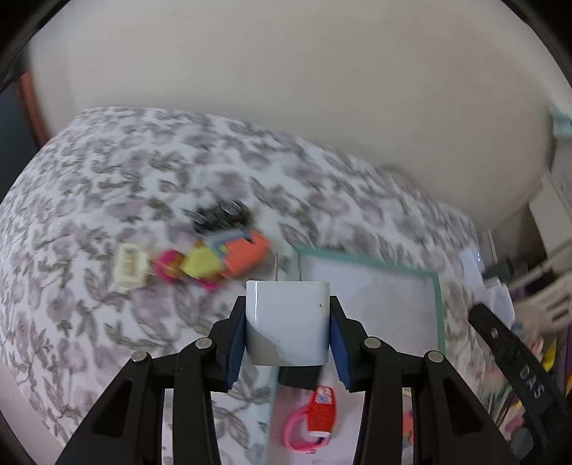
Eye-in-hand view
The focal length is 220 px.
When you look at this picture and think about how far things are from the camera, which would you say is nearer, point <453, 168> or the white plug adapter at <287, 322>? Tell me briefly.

The closer one is the white plug adapter at <287, 322>.

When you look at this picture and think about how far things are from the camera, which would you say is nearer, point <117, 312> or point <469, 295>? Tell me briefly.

The closer one is point <117, 312>.

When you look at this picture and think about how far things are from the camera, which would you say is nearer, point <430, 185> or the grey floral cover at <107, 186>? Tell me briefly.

The closer one is the grey floral cover at <107, 186>.

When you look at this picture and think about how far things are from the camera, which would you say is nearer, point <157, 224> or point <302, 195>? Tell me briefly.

The closer one is point <157, 224>.

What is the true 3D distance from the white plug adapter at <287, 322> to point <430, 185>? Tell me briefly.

50.7 cm

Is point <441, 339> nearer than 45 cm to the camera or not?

Yes.

